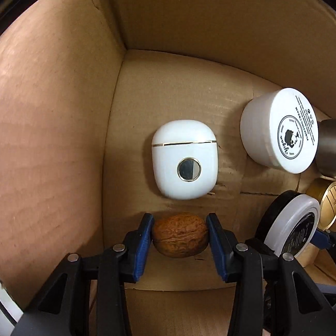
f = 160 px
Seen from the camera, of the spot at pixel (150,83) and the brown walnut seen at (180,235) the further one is the spot at pixel (150,83).
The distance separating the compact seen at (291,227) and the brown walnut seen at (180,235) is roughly 8.0 cm.
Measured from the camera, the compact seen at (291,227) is 8.0 cm away.
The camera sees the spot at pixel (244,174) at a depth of 12.7 cm.
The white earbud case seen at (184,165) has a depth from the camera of 9.9 cm.
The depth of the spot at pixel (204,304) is 11.7 cm.
